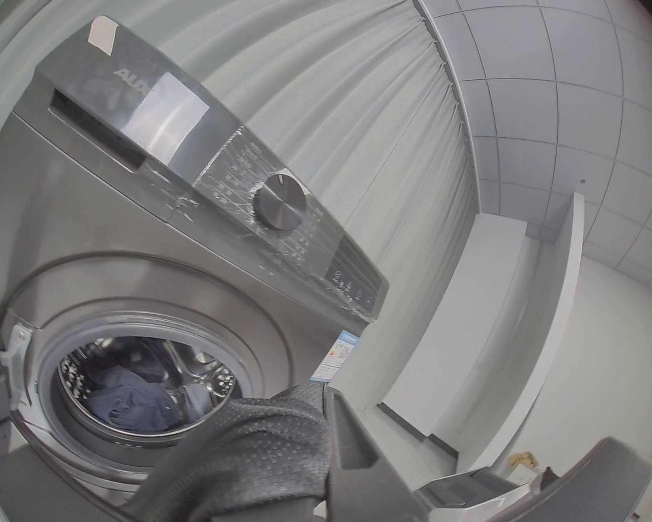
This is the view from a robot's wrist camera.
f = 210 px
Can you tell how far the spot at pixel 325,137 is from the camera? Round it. 78 cm or so.
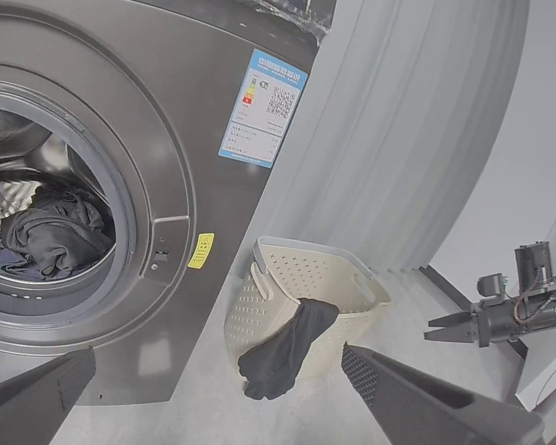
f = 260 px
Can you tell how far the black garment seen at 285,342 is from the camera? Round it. 54 cm or so.
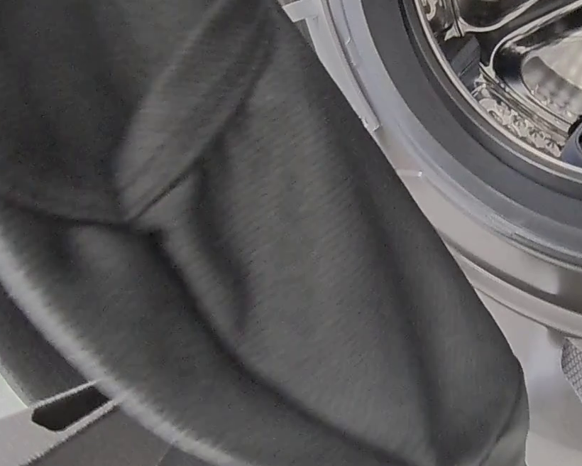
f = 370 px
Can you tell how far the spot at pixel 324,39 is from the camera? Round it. 25 cm or so.
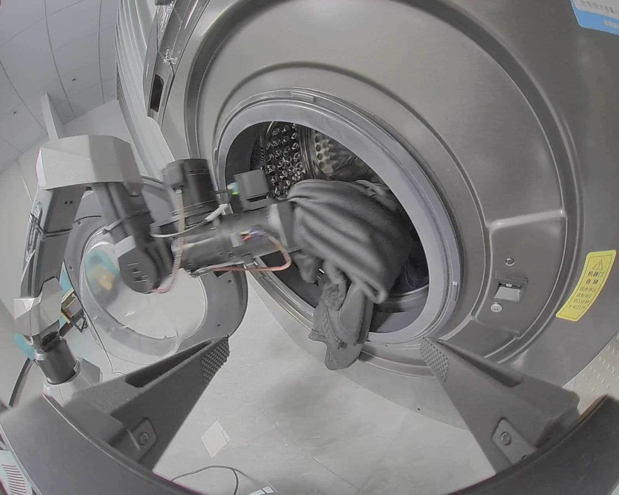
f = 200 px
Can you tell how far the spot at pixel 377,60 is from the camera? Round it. 7 cm or so.
